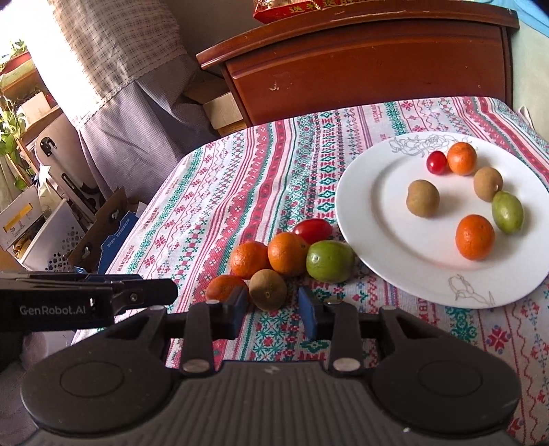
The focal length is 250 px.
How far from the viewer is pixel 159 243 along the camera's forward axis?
28.6cm

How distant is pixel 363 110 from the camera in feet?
1.016

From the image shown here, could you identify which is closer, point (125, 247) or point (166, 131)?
point (125, 247)

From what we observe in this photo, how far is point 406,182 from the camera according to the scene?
0.205 m

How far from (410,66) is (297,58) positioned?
15.9 centimetres

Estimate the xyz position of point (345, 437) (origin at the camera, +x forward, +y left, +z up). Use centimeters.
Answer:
(3.4, -1.4, -3.8)

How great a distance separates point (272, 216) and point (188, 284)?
0.101m

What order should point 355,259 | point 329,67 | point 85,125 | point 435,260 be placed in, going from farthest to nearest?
point 85,125
point 329,67
point 355,259
point 435,260

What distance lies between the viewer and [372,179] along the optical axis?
0.215m

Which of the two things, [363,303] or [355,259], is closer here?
[363,303]

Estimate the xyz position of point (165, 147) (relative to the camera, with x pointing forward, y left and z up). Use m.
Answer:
(0.523, 0.237, 0.187)

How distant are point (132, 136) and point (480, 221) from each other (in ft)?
2.083

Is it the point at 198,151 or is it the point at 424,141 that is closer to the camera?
the point at 424,141

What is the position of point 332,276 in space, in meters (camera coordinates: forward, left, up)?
(0.159, -0.039, -0.029)

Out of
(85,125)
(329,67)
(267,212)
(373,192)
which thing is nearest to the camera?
(373,192)

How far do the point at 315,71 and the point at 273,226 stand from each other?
0.791ft

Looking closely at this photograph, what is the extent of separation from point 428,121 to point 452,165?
0.119 meters

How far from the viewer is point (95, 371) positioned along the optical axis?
45mm

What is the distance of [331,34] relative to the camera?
257mm

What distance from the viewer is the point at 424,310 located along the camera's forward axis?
0.128 meters

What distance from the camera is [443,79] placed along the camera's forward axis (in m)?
0.251

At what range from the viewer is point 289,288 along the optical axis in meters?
0.181

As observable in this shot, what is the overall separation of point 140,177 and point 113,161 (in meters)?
0.088
